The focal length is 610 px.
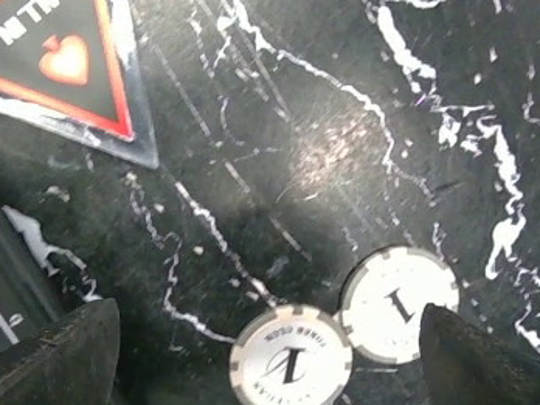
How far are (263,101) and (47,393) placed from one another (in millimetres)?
104

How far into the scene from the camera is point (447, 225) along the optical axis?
196mm

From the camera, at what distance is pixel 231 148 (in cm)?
17.8

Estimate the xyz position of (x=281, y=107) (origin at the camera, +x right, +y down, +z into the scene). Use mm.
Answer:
(3, -27, 179)

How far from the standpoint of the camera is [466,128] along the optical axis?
0.625ft

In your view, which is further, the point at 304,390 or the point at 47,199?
the point at 304,390

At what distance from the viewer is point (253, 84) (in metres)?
0.176

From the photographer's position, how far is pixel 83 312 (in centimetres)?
13.2

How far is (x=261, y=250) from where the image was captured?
0.186 meters

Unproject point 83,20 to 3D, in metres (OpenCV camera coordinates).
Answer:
(-0.047, -0.045, 0.156)

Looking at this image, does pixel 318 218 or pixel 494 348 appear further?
pixel 318 218

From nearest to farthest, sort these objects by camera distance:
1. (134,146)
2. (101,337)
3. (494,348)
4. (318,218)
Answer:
1. (494,348)
2. (101,337)
3. (134,146)
4. (318,218)

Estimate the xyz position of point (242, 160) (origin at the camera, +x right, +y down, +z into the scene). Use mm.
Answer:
(-8, -12, 179)

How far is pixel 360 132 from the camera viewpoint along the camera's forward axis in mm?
184

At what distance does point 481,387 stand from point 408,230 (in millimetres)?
96

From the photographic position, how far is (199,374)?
190 millimetres

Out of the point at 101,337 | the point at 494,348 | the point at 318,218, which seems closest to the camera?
the point at 494,348

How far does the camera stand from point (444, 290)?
0.197 meters

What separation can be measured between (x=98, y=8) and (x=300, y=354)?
0.381 feet

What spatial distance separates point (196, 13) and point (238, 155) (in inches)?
1.60

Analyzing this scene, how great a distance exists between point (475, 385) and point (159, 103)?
0.370 feet

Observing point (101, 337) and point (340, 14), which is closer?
point (101, 337)

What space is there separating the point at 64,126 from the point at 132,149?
1.8 cm
